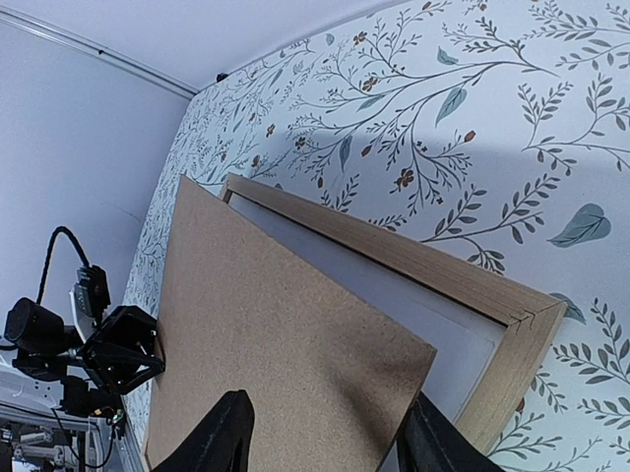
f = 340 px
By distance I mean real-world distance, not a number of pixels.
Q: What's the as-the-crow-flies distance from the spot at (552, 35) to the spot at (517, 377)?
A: About 19.8 centimetres.
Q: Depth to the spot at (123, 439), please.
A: About 54.2 centimetres.
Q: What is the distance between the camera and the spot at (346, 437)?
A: About 9.2 centimetres.
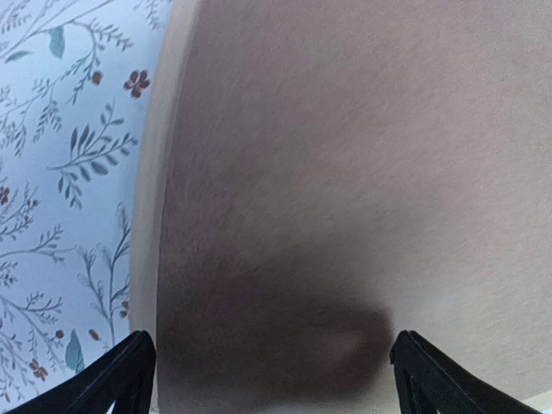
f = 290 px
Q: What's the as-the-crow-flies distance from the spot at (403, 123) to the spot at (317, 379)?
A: About 12.0 centimetres.
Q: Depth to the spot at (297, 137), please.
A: About 12.2 centimetres.
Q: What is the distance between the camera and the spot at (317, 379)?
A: About 11.4 centimetres.
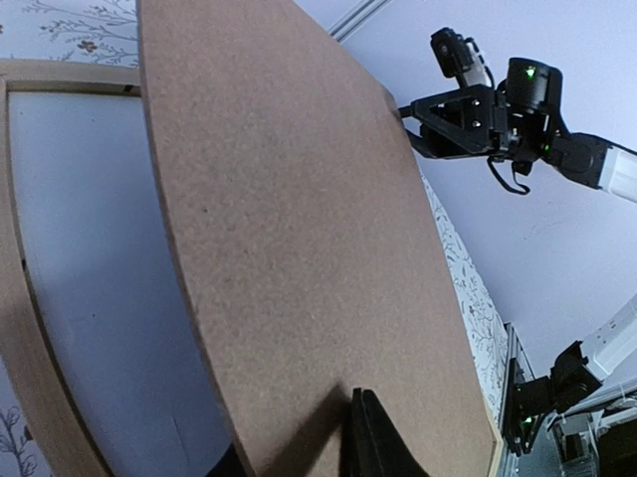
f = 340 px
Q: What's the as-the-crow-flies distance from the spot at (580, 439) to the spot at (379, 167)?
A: About 127.7 centimetres.
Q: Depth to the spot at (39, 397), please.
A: About 7.7 centimetres.
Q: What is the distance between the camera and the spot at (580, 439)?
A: About 76.1 centimetres.
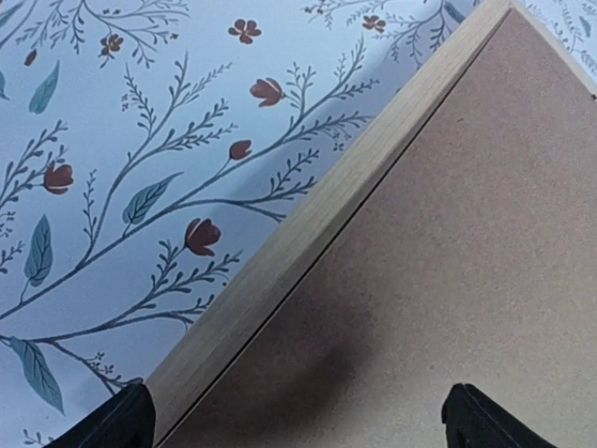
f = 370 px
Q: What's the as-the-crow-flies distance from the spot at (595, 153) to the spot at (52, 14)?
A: About 33.2 centimetres.
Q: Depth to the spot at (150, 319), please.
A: About 13.7 centimetres.
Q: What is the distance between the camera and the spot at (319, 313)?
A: About 12.5 centimetres.
